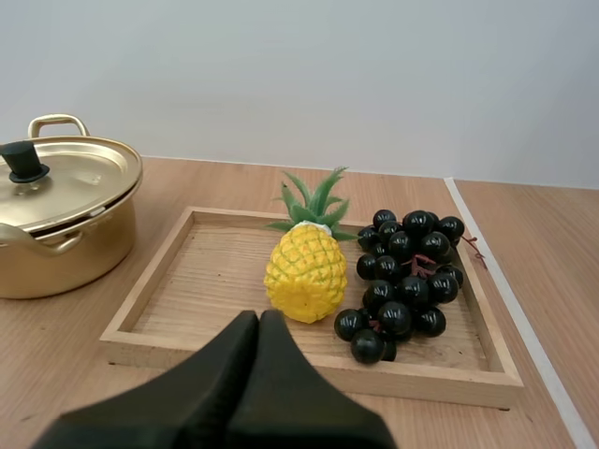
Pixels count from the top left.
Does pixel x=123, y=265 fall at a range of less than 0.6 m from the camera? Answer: yes
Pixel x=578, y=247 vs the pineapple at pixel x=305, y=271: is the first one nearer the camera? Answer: no
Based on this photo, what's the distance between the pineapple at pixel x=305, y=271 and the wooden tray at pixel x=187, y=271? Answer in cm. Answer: The vector from the pineapple at pixel x=305, y=271 to the wooden tray at pixel x=187, y=271 has a length of 12 cm.
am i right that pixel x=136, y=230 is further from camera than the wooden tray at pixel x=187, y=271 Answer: yes
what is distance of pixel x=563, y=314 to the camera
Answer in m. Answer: The camera sees pixel x=563, y=314 at a depth of 0.29 m.
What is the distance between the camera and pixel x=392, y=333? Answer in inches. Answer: The camera sees pixel x=392, y=333 at a depth of 9 in.
